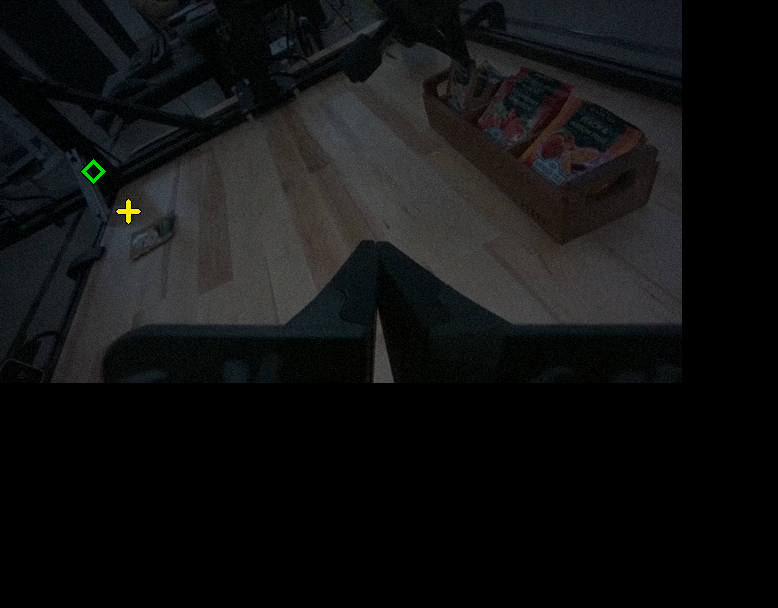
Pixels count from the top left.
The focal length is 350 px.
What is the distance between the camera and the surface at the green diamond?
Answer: 26 inches
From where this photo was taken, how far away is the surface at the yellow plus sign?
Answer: 24 inches
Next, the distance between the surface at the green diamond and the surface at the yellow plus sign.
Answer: 5 inches
